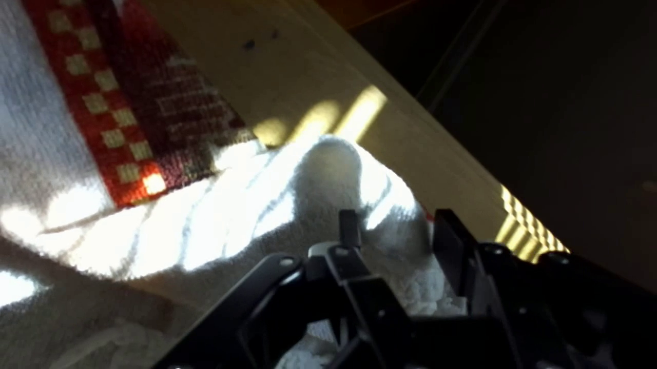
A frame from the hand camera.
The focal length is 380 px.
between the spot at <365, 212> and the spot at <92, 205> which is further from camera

The spot at <365, 212>.

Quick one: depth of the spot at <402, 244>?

Roughly 17.4 centimetres.

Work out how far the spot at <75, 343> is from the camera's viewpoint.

Roughly 14.2 centimetres.

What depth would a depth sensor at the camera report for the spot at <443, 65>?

Roughly 107.3 centimetres.

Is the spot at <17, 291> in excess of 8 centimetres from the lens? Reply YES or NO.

YES.

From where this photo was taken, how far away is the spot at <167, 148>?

Roughly 14.4 centimetres.

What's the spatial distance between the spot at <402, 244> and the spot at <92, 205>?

Roughly 12.7 centimetres.

